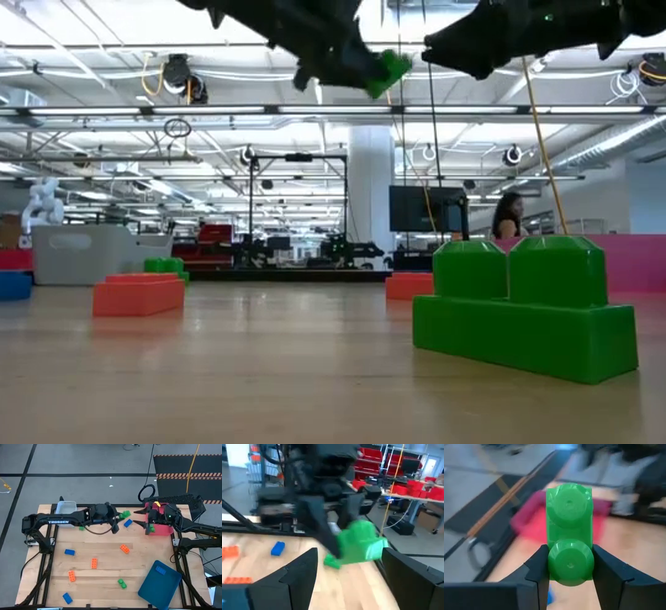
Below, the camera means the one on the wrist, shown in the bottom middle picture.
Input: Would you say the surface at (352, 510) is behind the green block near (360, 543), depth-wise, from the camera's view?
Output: Yes
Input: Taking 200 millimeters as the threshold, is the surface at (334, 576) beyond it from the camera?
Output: Yes
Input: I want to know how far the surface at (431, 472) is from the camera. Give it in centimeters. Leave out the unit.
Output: 452.1
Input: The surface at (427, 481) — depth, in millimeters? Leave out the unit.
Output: 3215
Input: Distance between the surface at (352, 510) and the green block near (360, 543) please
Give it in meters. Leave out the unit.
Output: 0.072
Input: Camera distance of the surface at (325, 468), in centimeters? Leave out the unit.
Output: 19.1
